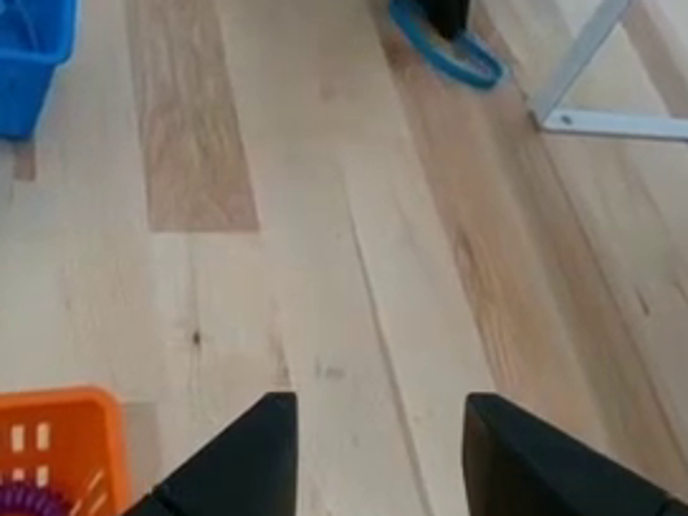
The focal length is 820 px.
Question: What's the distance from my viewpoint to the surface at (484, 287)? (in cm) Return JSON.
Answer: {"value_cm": 37.3}

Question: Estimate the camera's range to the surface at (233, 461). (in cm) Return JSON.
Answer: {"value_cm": 8.2}

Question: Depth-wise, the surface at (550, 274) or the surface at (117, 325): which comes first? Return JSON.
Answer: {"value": "surface at (117, 325)"}

